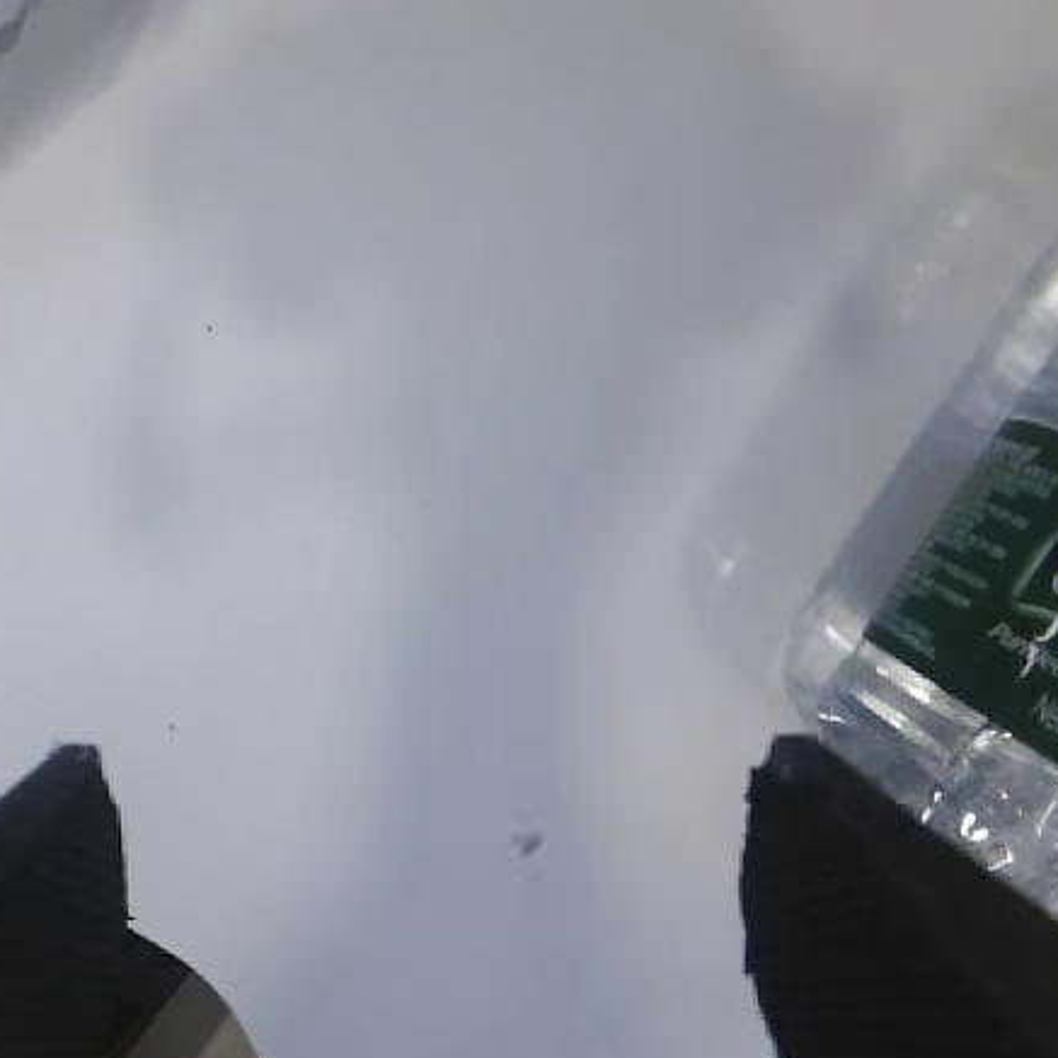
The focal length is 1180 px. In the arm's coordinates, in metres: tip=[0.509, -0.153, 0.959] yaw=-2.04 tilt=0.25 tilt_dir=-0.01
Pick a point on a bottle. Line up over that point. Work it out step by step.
Bottle: at (1015, 693)
Where the gripper would land: (487, 491)
Gap right in the picture ~ 0.100 m
Gap up in the picture ~ -0.025 m
Picture right, in the arm's axes = (cos(yaw), sin(yaw)) = (cos(-2.04), sin(-2.04)) = (-0.452, -0.892)
Picture up, in the arm's axes = (-sin(yaw), cos(yaw)) = (0.892, -0.452)
Move = gap right * picture right + gap up * picture up = 0.100 * (-0.452, -0.892) + (-0.025) * (0.892, -0.452) = (-0.068, -0.078) m
Goal = tip + move = (0.509, -0.153) + (-0.068, -0.078) = (0.441, -0.231) m
Distance to move = sqrt((-0.068)**2 + (-0.078)**2) = 0.103 m
Already lined up (within 0.02 m)? 0.103 >= 0.02, so no
